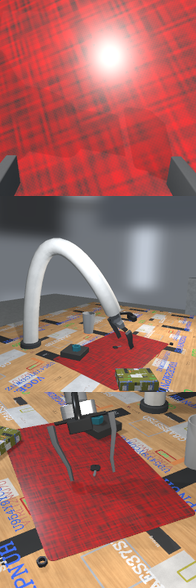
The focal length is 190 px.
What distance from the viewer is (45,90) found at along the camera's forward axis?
0.474 ft

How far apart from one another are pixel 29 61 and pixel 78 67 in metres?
0.043

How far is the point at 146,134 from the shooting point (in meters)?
0.124

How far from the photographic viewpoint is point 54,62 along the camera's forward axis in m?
0.149

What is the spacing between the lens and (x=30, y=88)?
14.7cm

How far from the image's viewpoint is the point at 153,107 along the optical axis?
128mm

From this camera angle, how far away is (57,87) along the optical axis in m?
0.143

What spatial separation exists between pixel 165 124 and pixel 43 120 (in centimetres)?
8.5

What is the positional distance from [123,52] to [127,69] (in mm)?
14

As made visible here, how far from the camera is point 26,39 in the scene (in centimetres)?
16.0

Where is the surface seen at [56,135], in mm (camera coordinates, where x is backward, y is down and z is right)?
(-133, 27, -30)

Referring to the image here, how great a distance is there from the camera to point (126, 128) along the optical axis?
12.7 centimetres

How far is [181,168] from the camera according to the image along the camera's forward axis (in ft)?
0.316

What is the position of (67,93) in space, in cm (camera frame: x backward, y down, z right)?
(-14.1, -0.4, -2.3)

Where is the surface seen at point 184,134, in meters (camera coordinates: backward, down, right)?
(-0.120, 0.023, 0.054)
